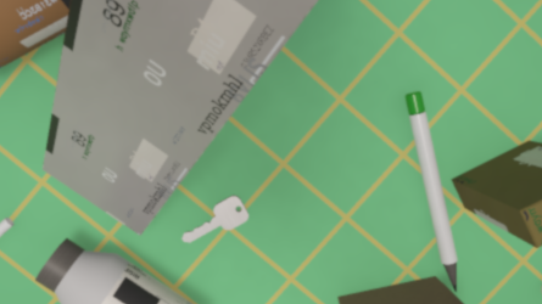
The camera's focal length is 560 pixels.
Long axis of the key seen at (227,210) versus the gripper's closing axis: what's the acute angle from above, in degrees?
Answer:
29 deg
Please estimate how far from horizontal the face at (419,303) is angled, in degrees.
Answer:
90 deg
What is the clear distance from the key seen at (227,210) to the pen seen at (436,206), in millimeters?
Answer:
112 mm
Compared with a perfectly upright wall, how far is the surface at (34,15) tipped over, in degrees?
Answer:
44 deg
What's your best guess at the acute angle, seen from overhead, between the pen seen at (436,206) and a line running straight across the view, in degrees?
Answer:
76 deg
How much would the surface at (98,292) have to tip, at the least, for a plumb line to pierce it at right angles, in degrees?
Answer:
21 deg
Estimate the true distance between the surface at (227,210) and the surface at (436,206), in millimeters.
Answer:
130 mm
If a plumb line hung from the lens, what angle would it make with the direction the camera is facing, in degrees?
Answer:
8 deg
